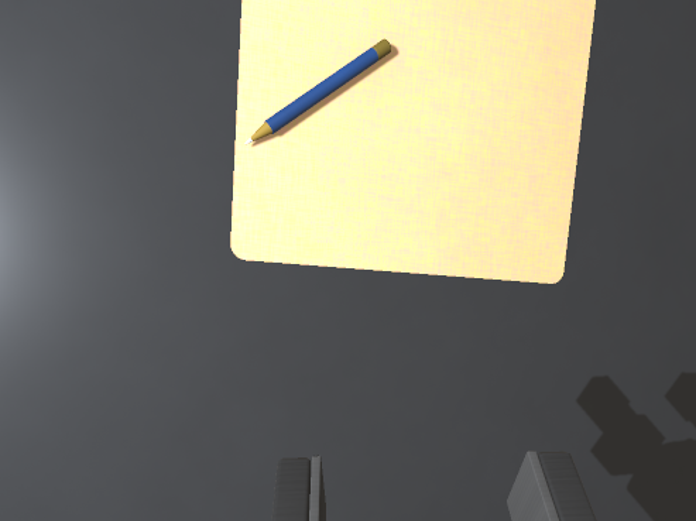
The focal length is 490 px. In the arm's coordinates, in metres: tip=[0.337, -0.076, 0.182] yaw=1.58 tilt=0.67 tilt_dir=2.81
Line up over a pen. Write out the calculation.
Pen: at (322, 91)
Spot straight below the gripper: (285, 338)
Error right in the image ~ 0.031 m
Error up in the image ~ 0.166 m
Image right, in the arm's axes = (cos(yaw), sin(yaw)) = (cos(1.58), sin(1.58)) = (-0.009, 1.000)
Image up, in the arm's axes = (-sin(yaw), cos(yaw)) = (-1.000, -0.009)
Move = error right * image right + error up * image up = 0.031 * (-0.009, 1.000) + 0.166 * (-1.000, -0.009) = (-0.166, 0.030) m
New position = tip + move = (0.337, -0.076) + (-0.166, 0.030) = (0.171, -0.046) m
Length of the move = sqrt((-0.166)**2 + 0.030**2) = 0.169 m
Lined up before the move (within 0.02 m)? 0.169 >= 0.02, so no
